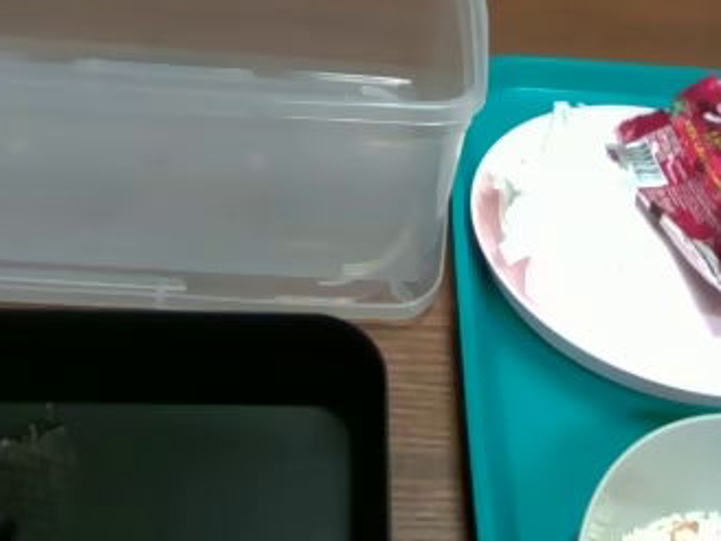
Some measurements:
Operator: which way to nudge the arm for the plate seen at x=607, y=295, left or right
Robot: right
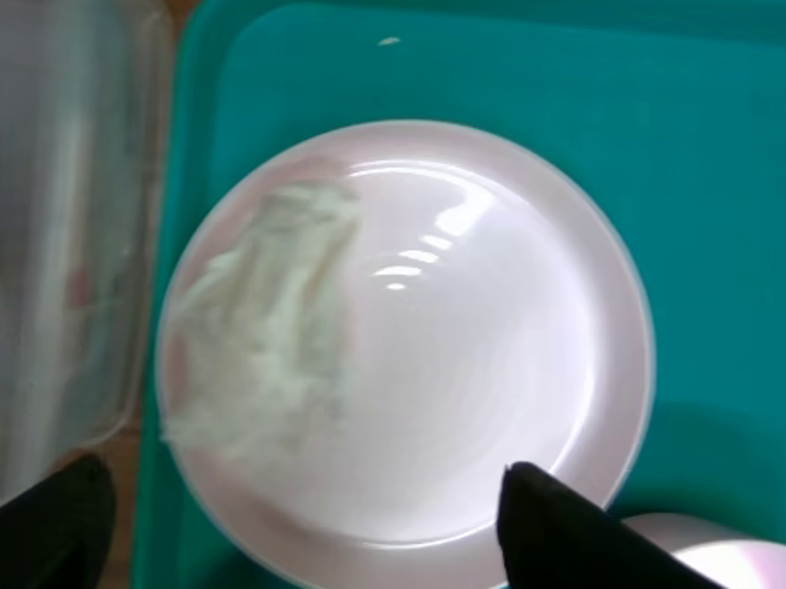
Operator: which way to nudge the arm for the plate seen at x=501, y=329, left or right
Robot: right
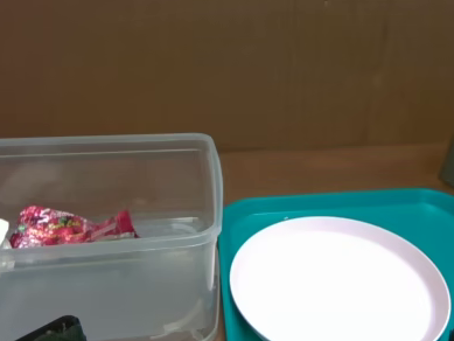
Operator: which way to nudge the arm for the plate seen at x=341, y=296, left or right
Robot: right
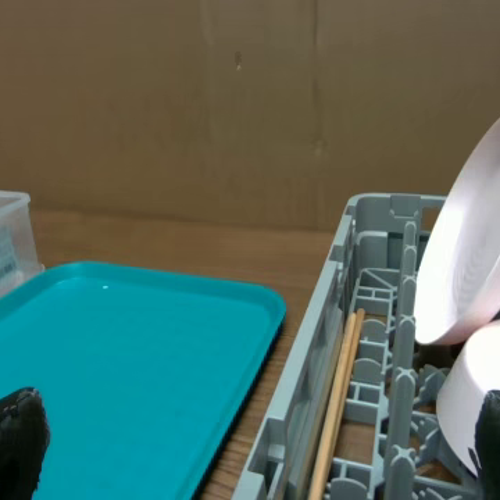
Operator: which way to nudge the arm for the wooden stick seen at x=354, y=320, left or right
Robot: right
